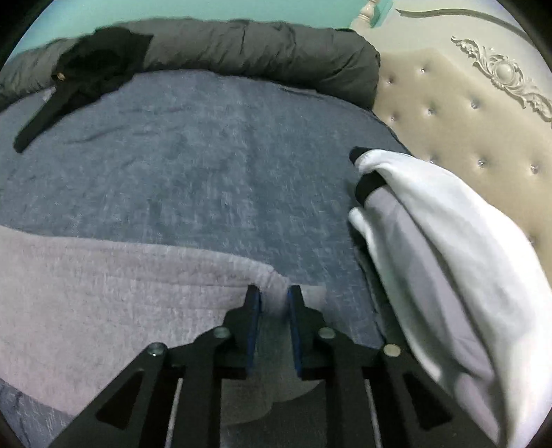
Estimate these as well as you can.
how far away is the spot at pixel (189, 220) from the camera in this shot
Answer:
20.2 cm.
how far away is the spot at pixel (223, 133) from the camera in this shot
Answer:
31.2 cm.
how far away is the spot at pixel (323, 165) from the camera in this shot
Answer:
33.1 cm.
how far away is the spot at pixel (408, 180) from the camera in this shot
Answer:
16.0 cm.
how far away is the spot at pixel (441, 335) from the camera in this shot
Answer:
8.9 cm.
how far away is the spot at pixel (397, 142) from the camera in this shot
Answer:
49.9 cm.
